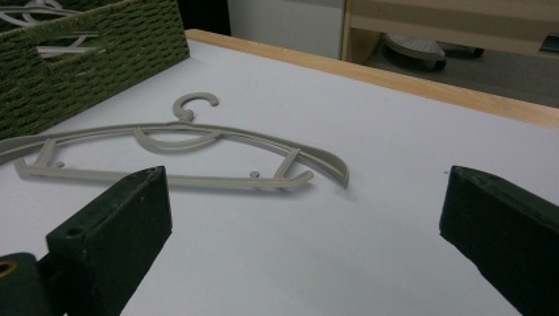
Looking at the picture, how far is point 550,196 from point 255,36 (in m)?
1.71

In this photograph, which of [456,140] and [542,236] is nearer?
[542,236]

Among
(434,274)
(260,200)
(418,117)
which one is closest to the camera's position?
(434,274)

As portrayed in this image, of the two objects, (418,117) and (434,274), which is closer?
(434,274)

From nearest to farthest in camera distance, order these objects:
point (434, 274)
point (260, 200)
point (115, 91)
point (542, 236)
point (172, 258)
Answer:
1. point (542, 236)
2. point (434, 274)
3. point (172, 258)
4. point (260, 200)
5. point (115, 91)

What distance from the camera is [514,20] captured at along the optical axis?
3.553 ft

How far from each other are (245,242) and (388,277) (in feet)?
0.39

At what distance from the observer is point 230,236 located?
0.839ft

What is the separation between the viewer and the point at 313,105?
403mm

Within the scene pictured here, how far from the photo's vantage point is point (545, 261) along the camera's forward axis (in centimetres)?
6.2

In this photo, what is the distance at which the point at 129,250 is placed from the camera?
0.07 m

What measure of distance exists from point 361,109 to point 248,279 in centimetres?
26.8

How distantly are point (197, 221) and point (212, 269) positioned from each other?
0.170 ft

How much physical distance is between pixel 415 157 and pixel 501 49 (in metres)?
1.21

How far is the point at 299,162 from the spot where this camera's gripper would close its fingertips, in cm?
20.7

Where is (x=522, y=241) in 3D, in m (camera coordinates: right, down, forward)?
(0.056, 0.019, 0.065)

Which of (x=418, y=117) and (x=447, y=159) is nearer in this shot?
(x=447, y=159)

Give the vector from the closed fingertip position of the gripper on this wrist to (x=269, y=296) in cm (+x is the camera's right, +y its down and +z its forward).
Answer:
(-1.6, 9.8, 10.3)

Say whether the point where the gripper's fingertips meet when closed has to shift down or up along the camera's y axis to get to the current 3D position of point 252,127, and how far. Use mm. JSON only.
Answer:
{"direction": "up", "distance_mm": 47}

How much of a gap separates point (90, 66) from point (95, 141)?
0.412ft

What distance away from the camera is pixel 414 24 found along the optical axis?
1279 millimetres

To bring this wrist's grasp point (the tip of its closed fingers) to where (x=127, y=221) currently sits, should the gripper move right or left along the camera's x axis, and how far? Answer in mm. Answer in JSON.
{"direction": "left", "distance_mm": 45}

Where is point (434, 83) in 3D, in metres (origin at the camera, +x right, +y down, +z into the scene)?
(0.249, -0.119, 0.458)

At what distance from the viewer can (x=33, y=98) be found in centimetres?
37.0

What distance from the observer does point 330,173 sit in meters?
0.30

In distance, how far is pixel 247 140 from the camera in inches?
13.96

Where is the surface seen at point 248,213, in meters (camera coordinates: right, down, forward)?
(-0.029, 0.053, 0.272)
